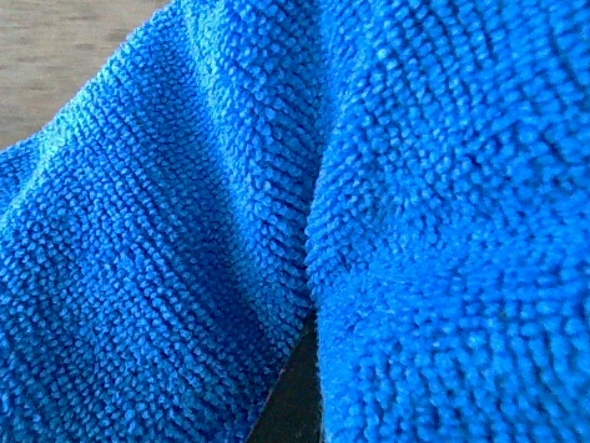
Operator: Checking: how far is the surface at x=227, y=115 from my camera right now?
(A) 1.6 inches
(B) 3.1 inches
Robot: (B) 3.1 inches
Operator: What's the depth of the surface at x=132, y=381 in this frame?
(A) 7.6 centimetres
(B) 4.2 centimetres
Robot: (A) 7.6 centimetres
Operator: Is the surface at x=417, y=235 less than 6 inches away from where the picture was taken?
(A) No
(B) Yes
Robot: (B) Yes
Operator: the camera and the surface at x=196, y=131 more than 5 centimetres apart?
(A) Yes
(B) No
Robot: (A) Yes
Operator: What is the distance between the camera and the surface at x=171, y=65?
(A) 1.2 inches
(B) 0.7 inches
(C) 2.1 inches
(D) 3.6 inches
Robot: (D) 3.6 inches
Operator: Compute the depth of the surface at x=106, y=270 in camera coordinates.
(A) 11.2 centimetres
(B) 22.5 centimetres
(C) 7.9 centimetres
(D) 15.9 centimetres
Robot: (C) 7.9 centimetres
